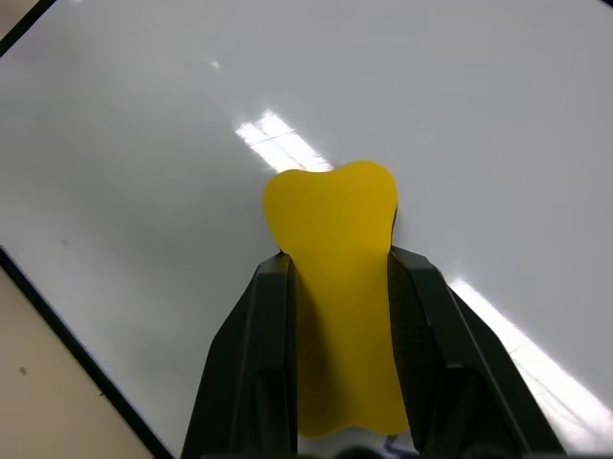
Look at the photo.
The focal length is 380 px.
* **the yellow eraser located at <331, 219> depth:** 10 cm.
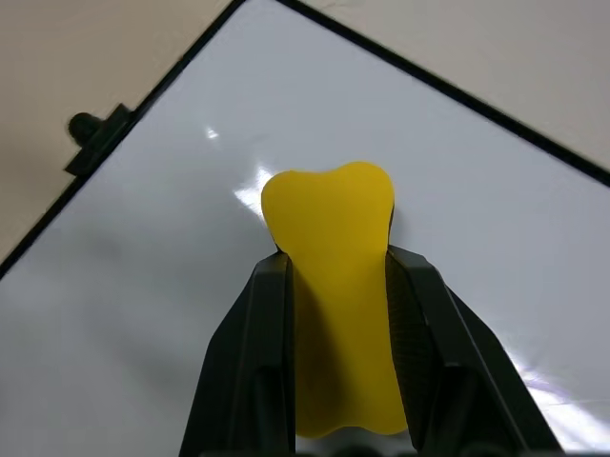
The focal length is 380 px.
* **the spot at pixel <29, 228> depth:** 14 cm.
